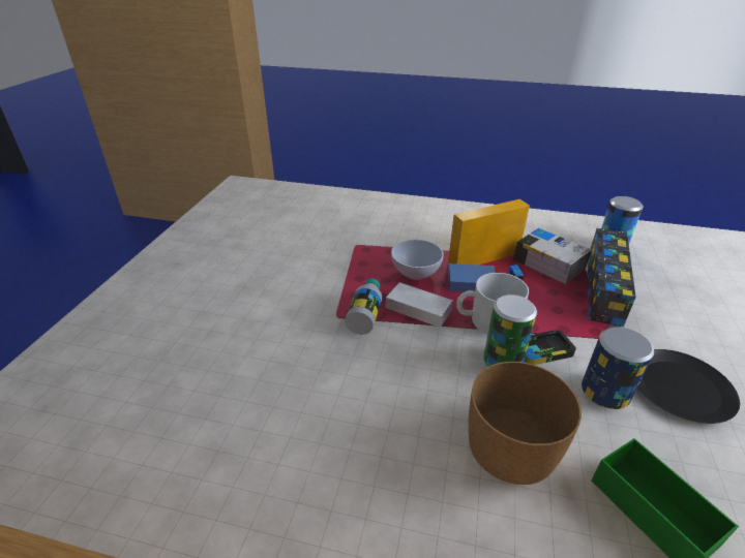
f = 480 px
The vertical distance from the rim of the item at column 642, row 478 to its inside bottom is 4.6 cm.
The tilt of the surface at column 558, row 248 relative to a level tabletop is 0 degrees.
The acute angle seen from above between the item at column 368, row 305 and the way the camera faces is 12 degrees.
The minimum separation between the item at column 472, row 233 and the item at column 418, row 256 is 3.0 cm.
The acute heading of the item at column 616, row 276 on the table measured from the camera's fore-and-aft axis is 20 degrees.
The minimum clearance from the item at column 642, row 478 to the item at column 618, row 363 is 8.5 cm.
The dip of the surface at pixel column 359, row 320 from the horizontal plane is 90 degrees.
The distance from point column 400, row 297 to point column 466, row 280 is 14.5 cm.
